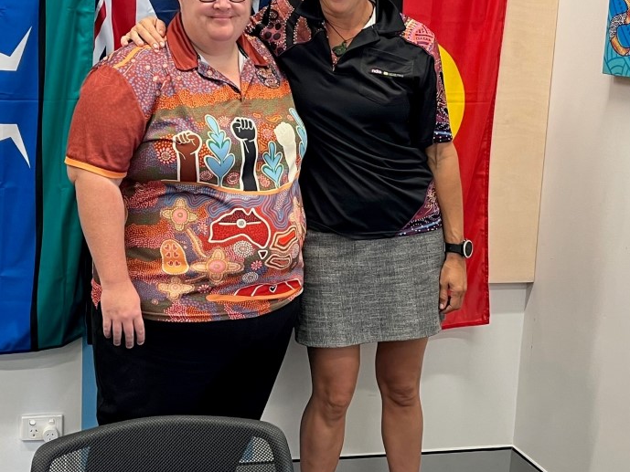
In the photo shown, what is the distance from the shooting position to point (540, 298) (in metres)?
3.11

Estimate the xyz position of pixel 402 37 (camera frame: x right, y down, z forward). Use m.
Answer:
(0.22, -0.49, 2.42)

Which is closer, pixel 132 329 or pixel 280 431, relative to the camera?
pixel 280 431

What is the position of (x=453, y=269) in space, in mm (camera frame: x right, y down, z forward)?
(364, 88, 2629)

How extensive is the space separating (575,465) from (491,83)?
116 cm

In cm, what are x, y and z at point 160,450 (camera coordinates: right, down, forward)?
(-24, 33, 153)

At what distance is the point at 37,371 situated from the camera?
279cm

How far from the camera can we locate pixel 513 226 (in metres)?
3.06

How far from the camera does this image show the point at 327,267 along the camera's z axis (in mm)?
2481

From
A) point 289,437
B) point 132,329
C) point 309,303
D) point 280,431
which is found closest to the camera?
point 280,431

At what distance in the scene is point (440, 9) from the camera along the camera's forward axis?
281cm

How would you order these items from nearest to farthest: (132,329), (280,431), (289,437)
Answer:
(280,431) → (132,329) → (289,437)

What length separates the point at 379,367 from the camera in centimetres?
276

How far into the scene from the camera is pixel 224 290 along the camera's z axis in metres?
2.15

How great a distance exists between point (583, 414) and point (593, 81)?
3.17ft

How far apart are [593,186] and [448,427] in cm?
92

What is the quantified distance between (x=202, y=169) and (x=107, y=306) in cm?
35

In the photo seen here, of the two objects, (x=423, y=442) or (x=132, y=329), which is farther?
(x=423, y=442)

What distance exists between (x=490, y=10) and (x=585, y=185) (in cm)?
58

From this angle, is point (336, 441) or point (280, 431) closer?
point (280, 431)

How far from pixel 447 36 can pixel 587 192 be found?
0.60m

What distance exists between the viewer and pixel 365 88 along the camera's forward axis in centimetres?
236

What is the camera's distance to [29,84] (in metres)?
2.52
